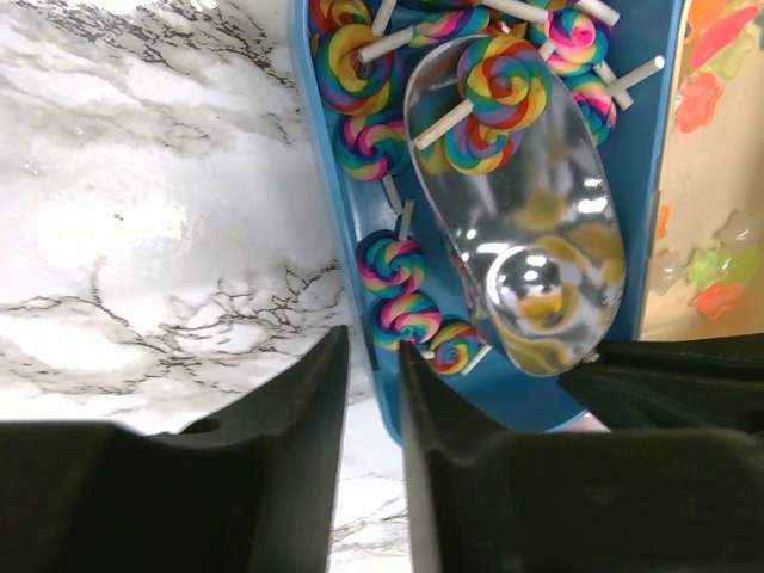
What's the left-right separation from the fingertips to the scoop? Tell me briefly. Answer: Approximately 2.0 inches to the right.
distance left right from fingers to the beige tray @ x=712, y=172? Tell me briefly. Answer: Around 5.8 inches to the right.
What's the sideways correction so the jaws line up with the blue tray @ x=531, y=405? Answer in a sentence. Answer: I'd say 2.7 inches to the right.
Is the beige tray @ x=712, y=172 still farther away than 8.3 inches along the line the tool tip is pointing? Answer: no
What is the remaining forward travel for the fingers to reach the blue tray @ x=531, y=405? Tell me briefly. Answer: Approximately 0.4 inches.
